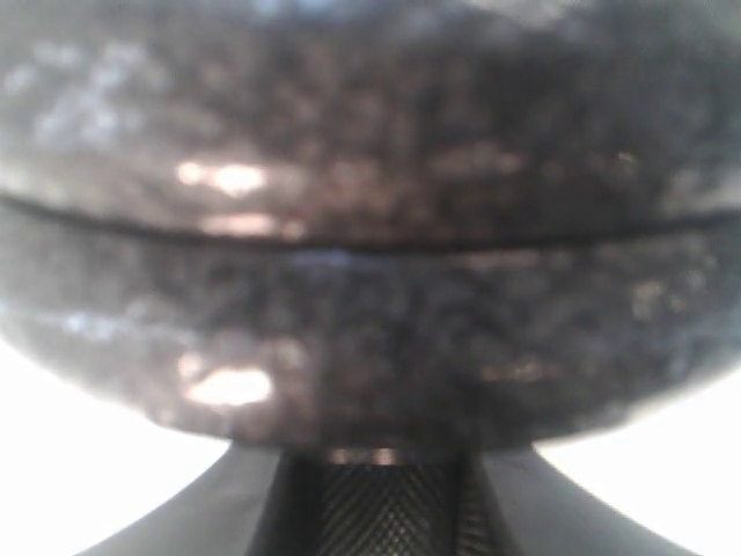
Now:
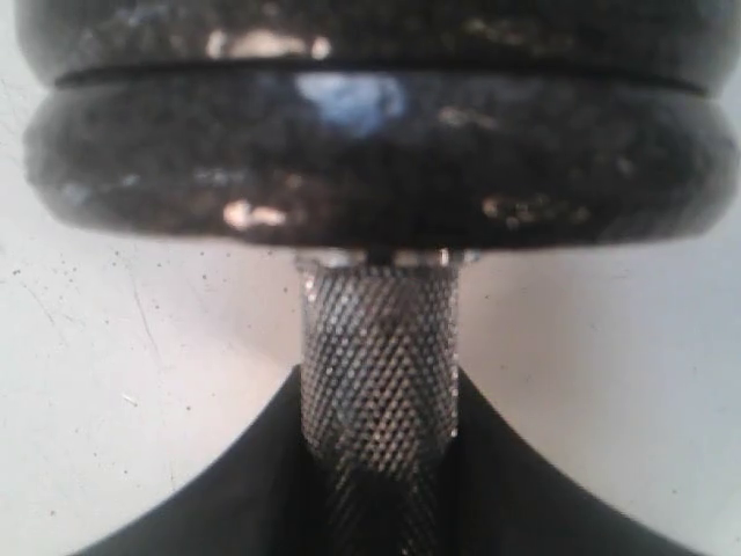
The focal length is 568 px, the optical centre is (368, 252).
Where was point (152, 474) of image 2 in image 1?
[197, 451]
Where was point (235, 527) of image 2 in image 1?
on the gripper
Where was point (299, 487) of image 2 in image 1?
on the gripper
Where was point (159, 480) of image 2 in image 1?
[202, 455]
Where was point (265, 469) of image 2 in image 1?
on the gripper
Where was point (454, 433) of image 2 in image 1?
on the gripper
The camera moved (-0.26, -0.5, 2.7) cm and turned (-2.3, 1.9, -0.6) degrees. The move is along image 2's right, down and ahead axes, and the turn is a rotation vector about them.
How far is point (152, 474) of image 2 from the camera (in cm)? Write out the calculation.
In image 1: (197, 451)
Lens distortion: small
With the camera's turn undone = (197, 451) rotated by (2.3, -1.9, 0.6) degrees = (177, 426)
Disparity in y = 426 - 474 = -48 px
Pixels from centre = 426 - 252 = 174 px
Depth = (focal length · move down - pixels from centre · move ahead) / disparity = (568 · (-0.5) - 174 · 2.7) / (-48) = (-284 - 469.8) / (-48) = -753.8 / (-48) = 15.7 cm
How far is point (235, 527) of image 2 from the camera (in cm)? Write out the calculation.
In image 1: it moves with the camera, so can't triangulate
Depth ≈ 6.4 cm
